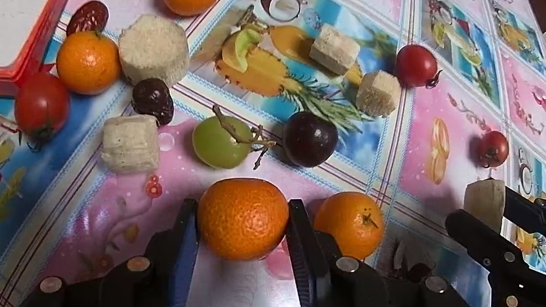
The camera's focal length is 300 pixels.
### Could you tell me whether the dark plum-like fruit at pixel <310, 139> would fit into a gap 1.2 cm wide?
no

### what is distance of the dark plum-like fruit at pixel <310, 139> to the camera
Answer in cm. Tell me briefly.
Roughly 14.0 cm.

